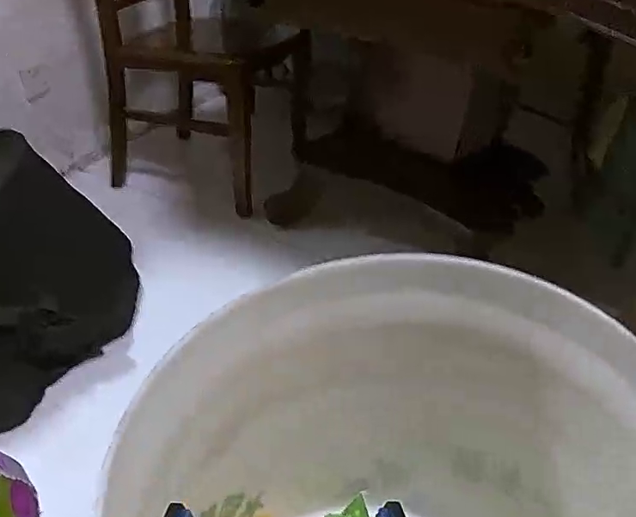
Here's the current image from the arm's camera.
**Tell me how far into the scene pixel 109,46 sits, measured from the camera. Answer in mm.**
Maybe 1137 mm.

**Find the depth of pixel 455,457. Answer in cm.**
Depth: 29.1 cm.

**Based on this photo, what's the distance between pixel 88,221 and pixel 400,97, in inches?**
The distance is about 29.0 in.

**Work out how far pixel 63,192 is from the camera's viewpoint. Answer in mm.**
About 1038 mm from the camera.

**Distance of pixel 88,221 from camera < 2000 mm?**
yes

